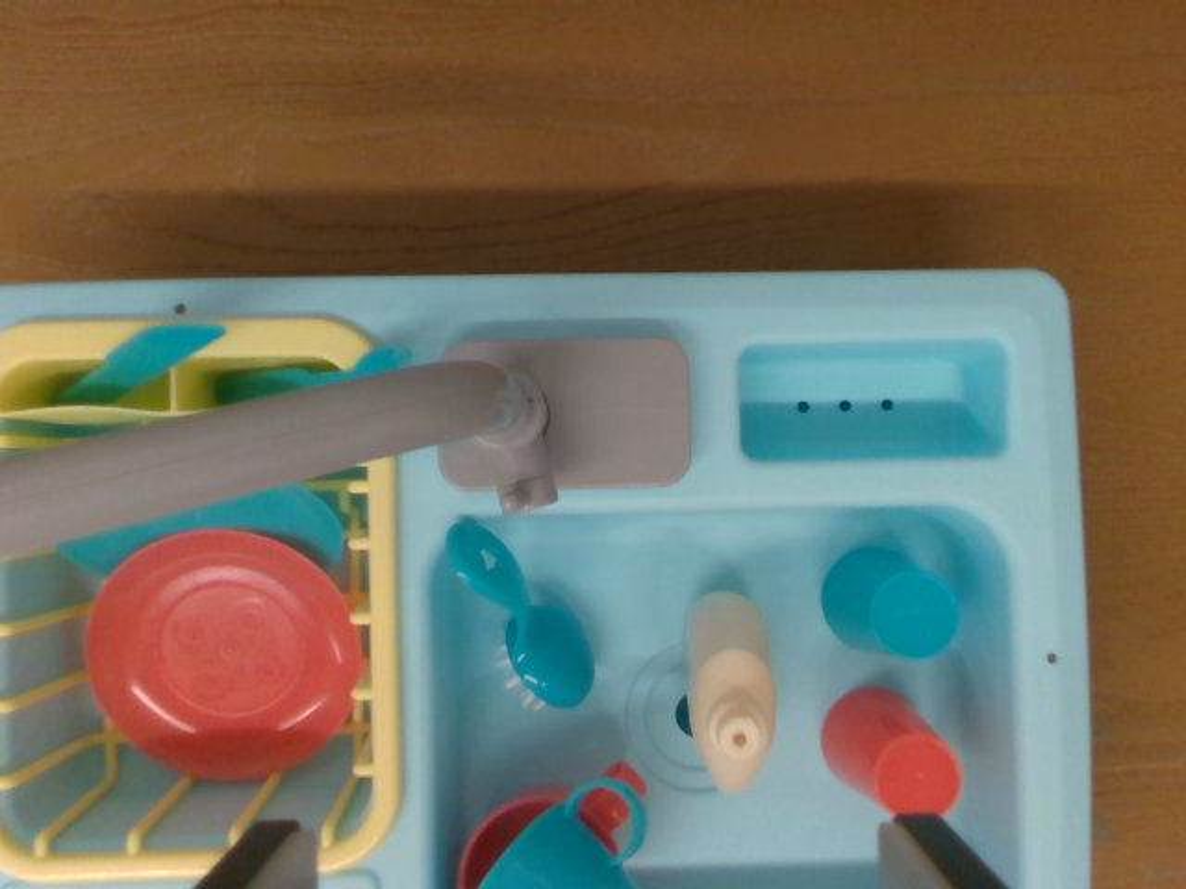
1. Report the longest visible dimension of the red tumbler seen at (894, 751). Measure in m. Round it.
The longest side of the red tumbler seen at (894, 751) is approximately 0.06 metres.
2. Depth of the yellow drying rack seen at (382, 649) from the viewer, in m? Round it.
The yellow drying rack seen at (382, 649) lies at roughly 0.38 metres from the camera.
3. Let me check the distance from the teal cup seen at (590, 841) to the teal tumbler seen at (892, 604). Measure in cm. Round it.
The vector from the teal cup seen at (590, 841) to the teal tumbler seen at (892, 604) has a length of 13 centimetres.
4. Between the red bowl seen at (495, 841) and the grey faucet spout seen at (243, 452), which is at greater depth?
Between the red bowl seen at (495, 841) and the grey faucet spout seen at (243, 452), the one lying at greater depth is the red bowl.
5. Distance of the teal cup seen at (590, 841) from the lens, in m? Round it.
The range from the camera to the teal cup seen at (590, 841) is 0.38 metres.
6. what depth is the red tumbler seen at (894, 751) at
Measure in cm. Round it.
Along the camera's viewing axis, the red tumbler seen at (894, 751) is 39 centimetres out.
